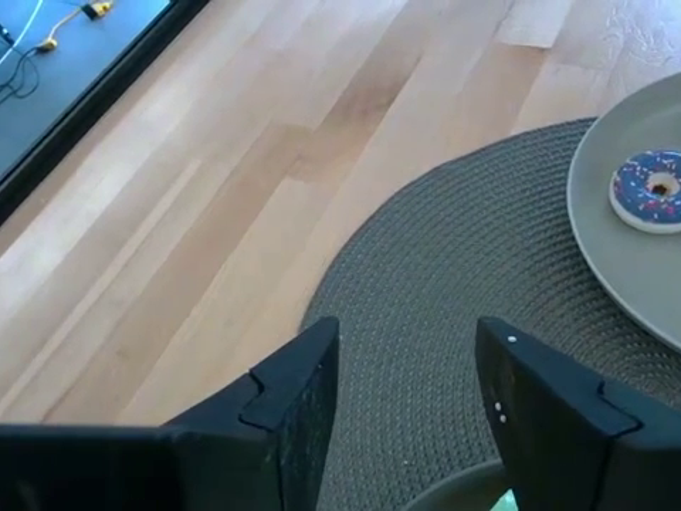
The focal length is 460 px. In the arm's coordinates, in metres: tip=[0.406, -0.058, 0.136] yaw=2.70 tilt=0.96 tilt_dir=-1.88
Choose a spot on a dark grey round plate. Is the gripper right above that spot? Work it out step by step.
Dark grey round plate: pixel (470, 490)
Spot straight below the gripper: (430, 457)
Error right in the picture ≈ 0.016 m
Error up in the picture ≈ -0.016 m
Picture right, in the arm's axes = (cos(yaw), sin(yaw)) = (cos(2.70), sin(2.70)) = (-0.904, 0.427)
Picture up, in the arm's axes = (-sin(yaw), cos(yaw)) = (-0.427, -0.904)
Move = error right * picture right + error up * picture up = 0.016 * (-0.904, 0.427) + (-0.016) * (-0.427, -0.904) = (-0.008, 0.021) m
Target = tip + move = (0.406, -0.058) + (-0.008, 0.021) = (0.398, -0.037) m
Length of the move = sqrt((-0.008)^2 + 0.021^2) = 0.022 m
Lined up (within 0.02 m)? 0.022 >= 0.02, so no
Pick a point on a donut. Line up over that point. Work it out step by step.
Donut: pixel (663, 193)
Spot straight below the gripper: (430, 457)
Error right in the picture ≈ 0.140 m
Error up in the picture ≈ 0.124 m
Picture right, in the arm's axes = (cos(yaw), sin(yaw)) = (cos(2.70), sin(2.70)) = (-0.904, 0.427)
Picture up, in the arm's axes = (-sin(yaw), cos(yaw)) = (-0.427, -0.904)
Move = error right * picture right + error up * picture up = 0.140 * (-0.904, 0.427) + 0.124 * (-0.427, -0.904) = (-0.180, -0.052) m
Target = tip + move = (0.406, -0.058) + (-0.180, -0.052) = (0.226, -0.110) m
Length of the move = sqrt((-0.180)^2 + (-0.052)^2) = 0.187 m
Lined up to begin with (within 0.02 m)? 0.187 >= 0.02, so no
